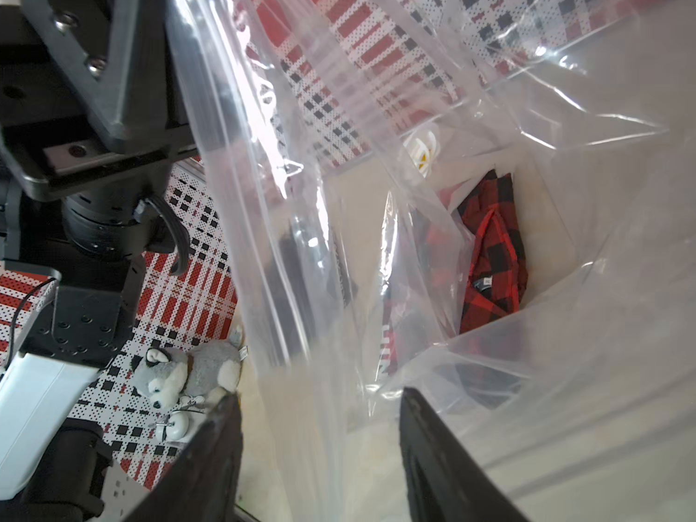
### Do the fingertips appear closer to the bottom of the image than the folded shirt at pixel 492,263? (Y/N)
Y.

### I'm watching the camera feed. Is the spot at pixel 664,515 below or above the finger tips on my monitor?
Below.

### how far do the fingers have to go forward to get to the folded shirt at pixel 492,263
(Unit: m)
Roughly 0.307 m.

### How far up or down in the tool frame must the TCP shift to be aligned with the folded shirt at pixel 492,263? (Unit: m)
0.130 m down.

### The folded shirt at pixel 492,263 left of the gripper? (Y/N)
N.

